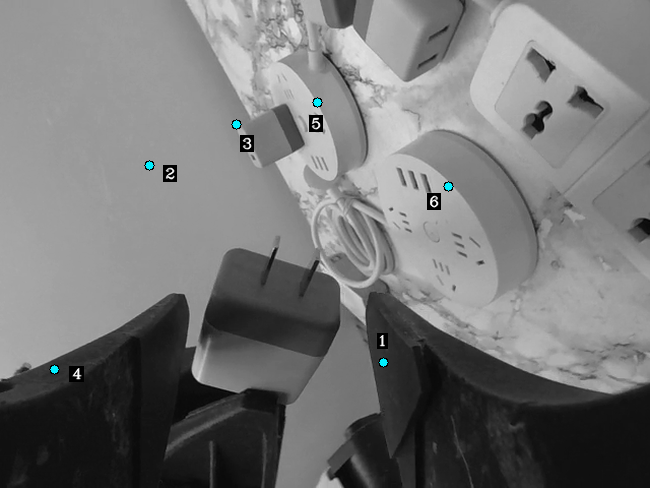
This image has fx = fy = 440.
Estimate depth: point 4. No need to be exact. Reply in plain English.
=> The depth is 8 cm.
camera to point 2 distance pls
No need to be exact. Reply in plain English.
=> 64 cm from the camera.
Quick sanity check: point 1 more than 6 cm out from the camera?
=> yep
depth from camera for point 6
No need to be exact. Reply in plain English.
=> The depth is 23 cm.
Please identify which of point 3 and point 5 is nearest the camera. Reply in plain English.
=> Point 5, I think.
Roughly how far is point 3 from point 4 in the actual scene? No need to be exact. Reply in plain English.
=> Close to 64 cm.
